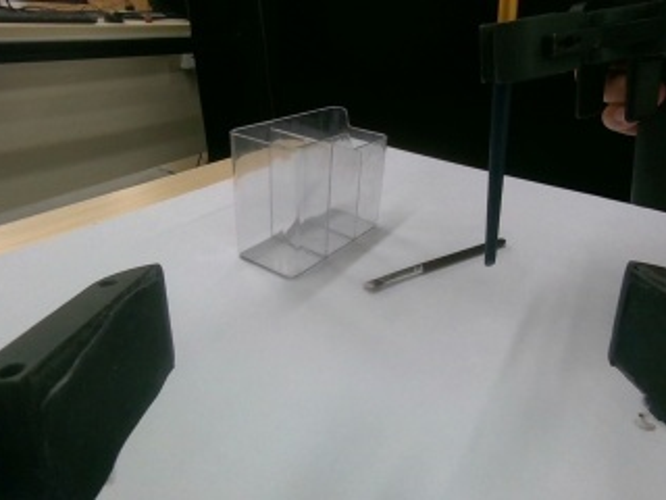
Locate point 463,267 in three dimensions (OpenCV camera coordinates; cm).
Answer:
(10.7, 1.5, 36.7)

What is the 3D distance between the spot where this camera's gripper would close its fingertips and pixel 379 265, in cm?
25.1

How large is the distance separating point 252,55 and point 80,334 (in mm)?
1354

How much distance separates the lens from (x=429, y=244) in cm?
39.8

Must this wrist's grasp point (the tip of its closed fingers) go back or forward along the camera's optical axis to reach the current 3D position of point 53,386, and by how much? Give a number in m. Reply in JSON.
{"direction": "back", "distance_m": 0.057}

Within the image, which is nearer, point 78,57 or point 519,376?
point 519,376

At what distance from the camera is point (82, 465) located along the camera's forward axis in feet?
0.203

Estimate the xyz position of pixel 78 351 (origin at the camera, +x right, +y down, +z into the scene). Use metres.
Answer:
(-0.034, 0.013, 0.061)

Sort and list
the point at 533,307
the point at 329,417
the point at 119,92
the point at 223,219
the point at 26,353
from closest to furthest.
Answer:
the point at 26,353 < the point at 329,417 < the point at 533,307 < the point at 223,219 < the point at 119,92

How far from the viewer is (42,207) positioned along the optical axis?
1.450 meters

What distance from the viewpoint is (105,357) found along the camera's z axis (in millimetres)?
66

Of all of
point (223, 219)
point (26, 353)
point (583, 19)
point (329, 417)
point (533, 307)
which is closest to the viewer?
point (26, 353)

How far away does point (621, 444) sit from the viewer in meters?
0.224

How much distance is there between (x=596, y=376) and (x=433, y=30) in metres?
0.842

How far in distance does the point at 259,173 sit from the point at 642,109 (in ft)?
0.726

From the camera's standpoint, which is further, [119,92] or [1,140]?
[119,92]

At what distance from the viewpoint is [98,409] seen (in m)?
0.065

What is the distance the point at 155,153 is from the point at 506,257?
5.273ft

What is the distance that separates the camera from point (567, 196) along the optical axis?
1.713 feet

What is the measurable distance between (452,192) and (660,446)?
32.9 centimetres

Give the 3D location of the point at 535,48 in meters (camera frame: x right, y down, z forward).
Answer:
(0.081, -0.080, 0.176)

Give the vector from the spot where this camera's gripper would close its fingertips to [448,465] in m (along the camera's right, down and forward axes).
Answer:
(0.041, 0.094, 0.096)

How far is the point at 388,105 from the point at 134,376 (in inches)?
42.11

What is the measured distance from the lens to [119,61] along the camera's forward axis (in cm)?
149.6

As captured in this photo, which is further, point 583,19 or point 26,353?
point 583,19

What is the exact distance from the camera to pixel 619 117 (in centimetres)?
23.4

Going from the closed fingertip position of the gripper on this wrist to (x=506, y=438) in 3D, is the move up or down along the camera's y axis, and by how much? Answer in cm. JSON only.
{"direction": "down", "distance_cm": 8.7}
